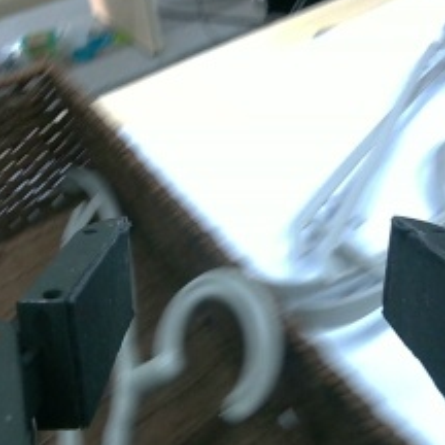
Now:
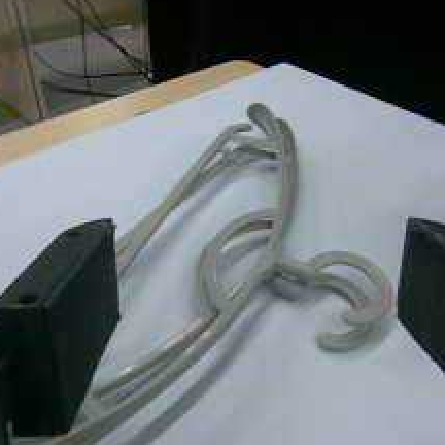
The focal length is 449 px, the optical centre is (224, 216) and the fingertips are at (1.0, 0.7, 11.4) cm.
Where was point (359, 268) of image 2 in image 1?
out of view
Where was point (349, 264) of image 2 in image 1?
out of view
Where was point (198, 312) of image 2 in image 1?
[442, 203]
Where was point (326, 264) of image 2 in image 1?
out of view
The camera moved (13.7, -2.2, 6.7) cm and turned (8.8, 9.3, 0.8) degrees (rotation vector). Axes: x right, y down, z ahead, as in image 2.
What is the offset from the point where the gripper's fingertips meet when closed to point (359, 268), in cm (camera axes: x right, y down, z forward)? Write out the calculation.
In image 1: out of view, so can't triangulate
Estimated depth ≈ 34.1 cm
Right of the camera = (x - centre x) · depth / focal length = (359 - 224) · 34.1 / 449 = 10.3 cm
Down from the camera = (y - centre y) · depth / focal length = (268 - 216) · 34.1 / 449 = 3.9 cm
From the fingertips = (right, down, depth) - fingertips = (10.3, 3.9, 34.1) - (1.0, 0.7, 11.4) = (9.3, 3.2, 22.7) cm
Between the fingers? no
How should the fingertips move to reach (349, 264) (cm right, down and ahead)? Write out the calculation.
In image 1: out of view, so can't triangulate
Estimated depth ≈ 34.1 cm
Right of the camera = (x - centre x) · depth / focal length = (349 - 224) · 34.1 / 449 = 9.5 cm
Down from the camera = (y - centre y) · depth / focal length = (264 - 216) · 34.1 / 449 = 3.6 cm
From the fingertips = (right, down, depth) - fingertips = (9.5, 3.6, 34.1) - (1.0, 0.7, 11.4) = (8.5, 2.9, 22.7) cm
Between the fingers? no
